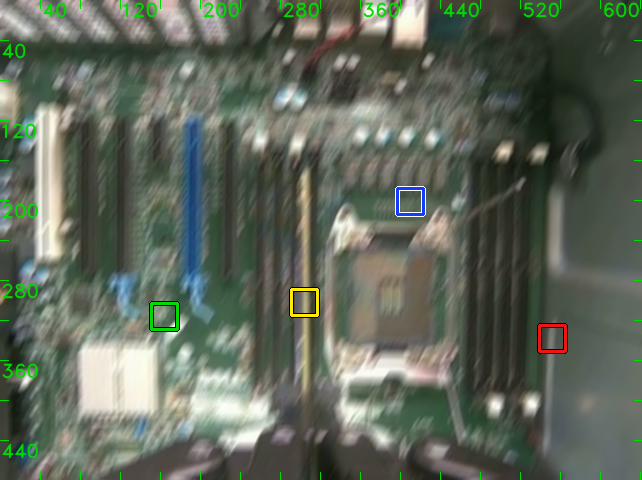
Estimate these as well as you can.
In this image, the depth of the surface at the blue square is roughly 30.0 cm.
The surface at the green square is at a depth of 29.1 cm.
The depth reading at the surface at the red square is 30.0 cm.
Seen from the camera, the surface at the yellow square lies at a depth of 28.9 cm.
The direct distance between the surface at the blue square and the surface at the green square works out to 15.9 cm.
